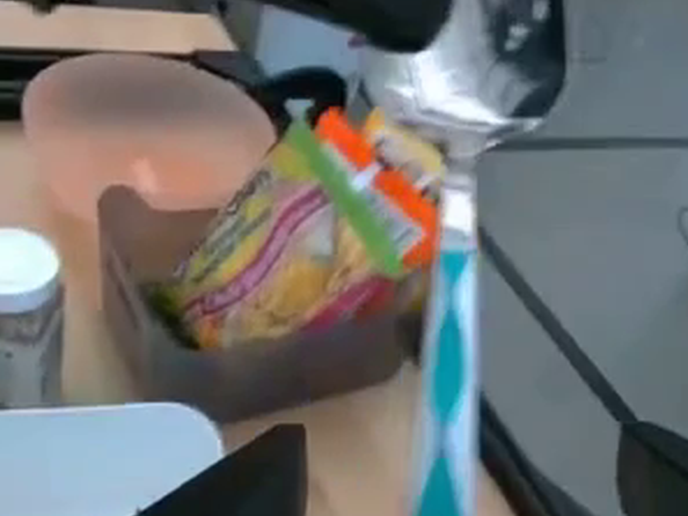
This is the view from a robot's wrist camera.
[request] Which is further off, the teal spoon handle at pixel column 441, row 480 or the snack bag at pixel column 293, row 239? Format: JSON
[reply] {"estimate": "snack bag"}
